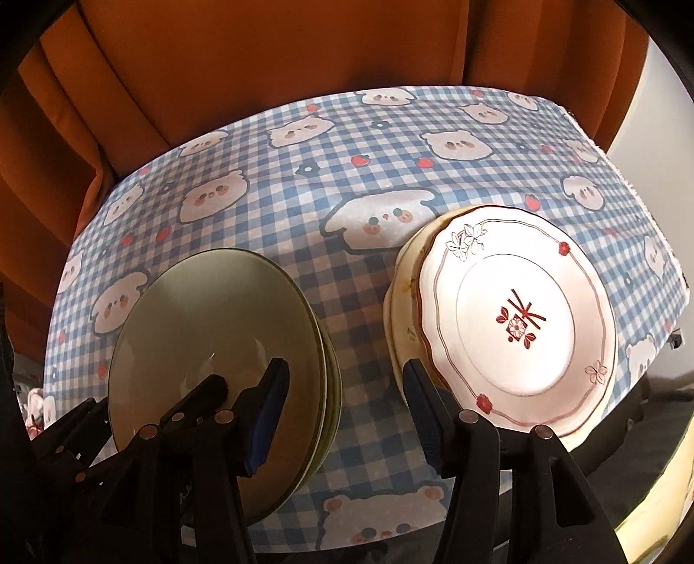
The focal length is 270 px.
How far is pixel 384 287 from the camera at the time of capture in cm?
21.7

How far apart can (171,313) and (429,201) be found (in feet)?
0.818

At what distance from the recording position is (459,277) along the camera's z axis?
17.6cm

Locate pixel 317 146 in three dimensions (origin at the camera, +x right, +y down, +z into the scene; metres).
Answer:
(-0.037, -0.199, 0.313)

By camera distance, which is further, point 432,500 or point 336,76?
point 336,76

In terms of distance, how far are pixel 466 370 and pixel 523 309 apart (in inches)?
3.14

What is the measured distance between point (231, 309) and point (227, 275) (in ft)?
0.067

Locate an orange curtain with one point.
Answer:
[260,56]

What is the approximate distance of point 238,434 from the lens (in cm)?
6.9

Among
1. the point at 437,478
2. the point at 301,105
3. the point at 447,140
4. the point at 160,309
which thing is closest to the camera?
the point at 160,309

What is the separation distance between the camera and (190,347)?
140 mm

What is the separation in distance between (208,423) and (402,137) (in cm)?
37.6

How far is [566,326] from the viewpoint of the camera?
159 mm

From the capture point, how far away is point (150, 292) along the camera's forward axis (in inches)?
4.68

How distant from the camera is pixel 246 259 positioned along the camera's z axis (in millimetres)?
117

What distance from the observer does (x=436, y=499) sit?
0.470 feet

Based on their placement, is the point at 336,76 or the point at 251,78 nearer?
the point at 251,78

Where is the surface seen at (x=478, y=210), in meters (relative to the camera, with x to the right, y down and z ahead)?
(0.103, -0.067, 0.180)
